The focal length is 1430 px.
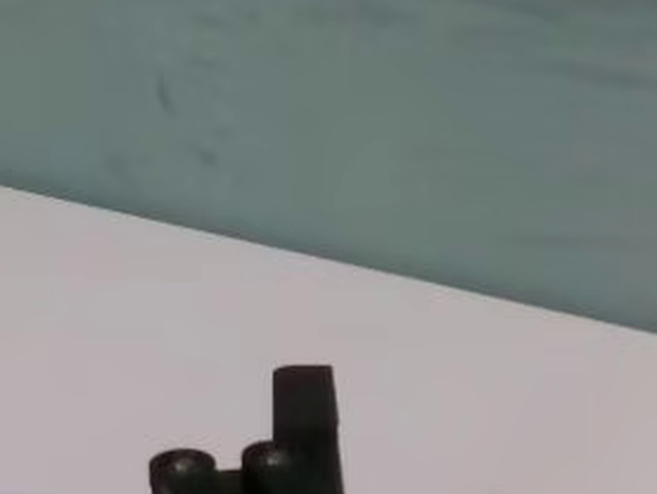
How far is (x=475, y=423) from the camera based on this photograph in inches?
15.61

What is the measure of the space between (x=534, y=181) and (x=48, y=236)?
17.0 cm

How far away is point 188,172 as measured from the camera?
19.78 inches

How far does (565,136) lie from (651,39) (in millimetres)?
40

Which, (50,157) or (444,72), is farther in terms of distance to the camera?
(50,157)

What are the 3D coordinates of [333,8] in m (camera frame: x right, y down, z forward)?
(0.002, -0.076, 0.453)

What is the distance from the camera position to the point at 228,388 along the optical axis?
0.41 meters

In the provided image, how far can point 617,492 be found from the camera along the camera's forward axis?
0.37m

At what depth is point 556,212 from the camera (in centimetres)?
44.8

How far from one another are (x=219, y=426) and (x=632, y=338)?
0.13m

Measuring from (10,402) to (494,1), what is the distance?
0.18 m

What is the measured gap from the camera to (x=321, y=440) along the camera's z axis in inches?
6.04

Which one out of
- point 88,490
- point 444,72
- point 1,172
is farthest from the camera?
point 1,172

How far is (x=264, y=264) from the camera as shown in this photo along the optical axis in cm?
48.1

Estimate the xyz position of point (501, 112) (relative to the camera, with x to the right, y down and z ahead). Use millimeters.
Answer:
(53, -41, 442)

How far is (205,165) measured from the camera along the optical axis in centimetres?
49.8

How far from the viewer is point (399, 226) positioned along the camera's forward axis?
474 millimetres

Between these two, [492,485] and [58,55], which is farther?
[58,55]

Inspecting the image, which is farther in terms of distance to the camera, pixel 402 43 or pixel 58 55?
pixel 58 55

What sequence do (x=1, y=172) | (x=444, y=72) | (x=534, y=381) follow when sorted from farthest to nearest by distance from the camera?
1. (x=1, y=172)
2. (x=444, y=72)
3. (x=534, y=381)

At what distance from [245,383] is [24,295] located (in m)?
0.09

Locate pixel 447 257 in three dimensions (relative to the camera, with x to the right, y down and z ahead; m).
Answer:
(0.039, 0.003, 0.471)
